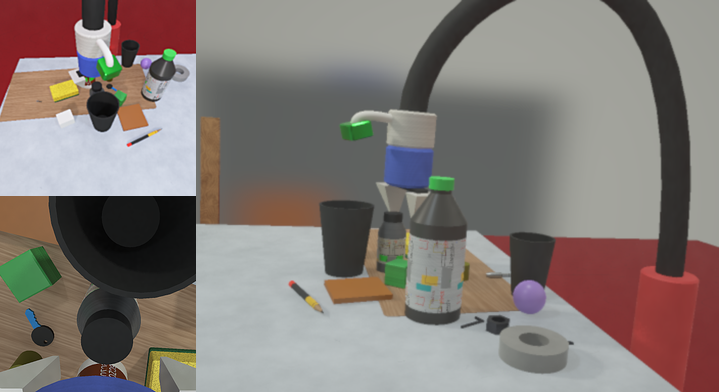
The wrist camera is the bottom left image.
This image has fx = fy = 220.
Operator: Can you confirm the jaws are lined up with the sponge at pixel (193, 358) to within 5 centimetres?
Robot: no
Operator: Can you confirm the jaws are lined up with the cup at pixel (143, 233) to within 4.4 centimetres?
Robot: no
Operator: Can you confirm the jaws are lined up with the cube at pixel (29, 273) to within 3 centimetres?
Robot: no
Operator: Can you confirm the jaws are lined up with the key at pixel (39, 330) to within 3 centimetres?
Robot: no
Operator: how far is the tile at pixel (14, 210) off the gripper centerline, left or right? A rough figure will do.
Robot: Looks like 8 centimetres to the left.
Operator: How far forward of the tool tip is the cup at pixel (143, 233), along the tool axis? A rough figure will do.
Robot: About 8 centimetres along the axis.
